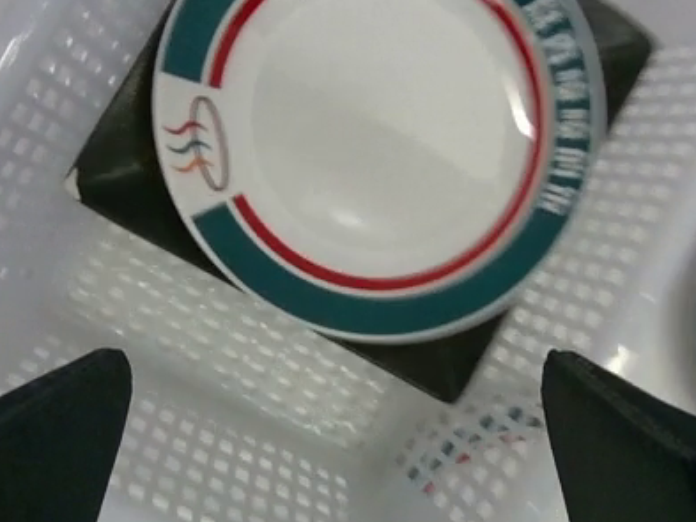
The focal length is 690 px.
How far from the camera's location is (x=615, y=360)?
282mm

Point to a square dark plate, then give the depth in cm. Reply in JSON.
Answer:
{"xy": [448, 360], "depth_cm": 32.3}

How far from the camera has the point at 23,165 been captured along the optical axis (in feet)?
0.872

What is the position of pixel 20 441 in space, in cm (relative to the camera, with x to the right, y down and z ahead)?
(-4.9, 2.7, 10.3)

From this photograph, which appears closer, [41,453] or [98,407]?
[41,453]

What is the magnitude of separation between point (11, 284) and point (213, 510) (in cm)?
13.5

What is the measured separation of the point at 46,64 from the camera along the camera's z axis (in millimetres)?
244

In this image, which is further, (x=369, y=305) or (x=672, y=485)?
(x=369, y=305)

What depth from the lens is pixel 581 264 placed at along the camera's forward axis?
1.015 feet

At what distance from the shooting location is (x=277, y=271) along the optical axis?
300 mm

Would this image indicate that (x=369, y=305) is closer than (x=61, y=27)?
No

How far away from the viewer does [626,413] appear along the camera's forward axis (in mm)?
103

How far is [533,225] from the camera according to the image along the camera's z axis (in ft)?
1.048

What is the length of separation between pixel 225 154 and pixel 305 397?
5.20 inches

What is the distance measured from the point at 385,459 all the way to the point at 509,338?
0.092 meters

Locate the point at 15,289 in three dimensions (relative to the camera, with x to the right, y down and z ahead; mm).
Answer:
(-148, 13, 309)

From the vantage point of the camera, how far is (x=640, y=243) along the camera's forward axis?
29.0 centimetres

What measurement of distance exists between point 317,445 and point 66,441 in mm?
249
